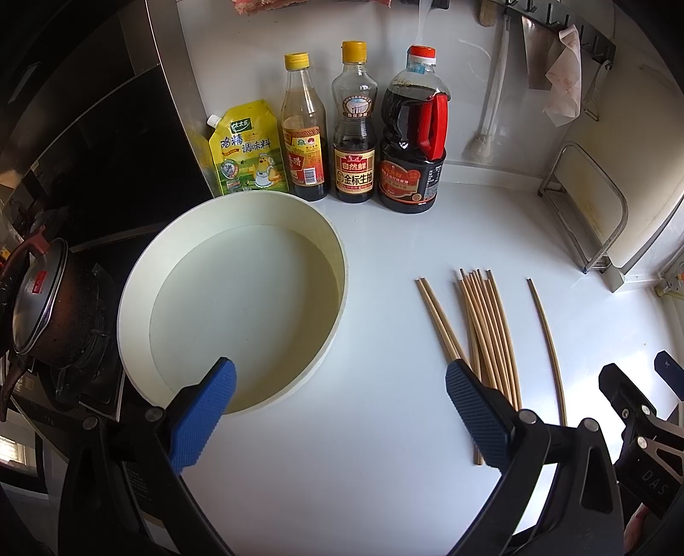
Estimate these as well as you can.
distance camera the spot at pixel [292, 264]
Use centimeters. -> It's roughly 32.6cm from the lens.
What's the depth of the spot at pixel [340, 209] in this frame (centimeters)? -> The spot at pixel [340, 209] sits about 41.4cm away.
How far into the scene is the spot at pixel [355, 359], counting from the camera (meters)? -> The spot at pixel [355, 359] sits about 0.283m away.
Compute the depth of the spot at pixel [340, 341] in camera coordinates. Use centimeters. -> I'd say 29.5cm.
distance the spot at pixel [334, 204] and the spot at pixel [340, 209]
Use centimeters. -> It comes to 1.6cm.
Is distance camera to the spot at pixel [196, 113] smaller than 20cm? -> No
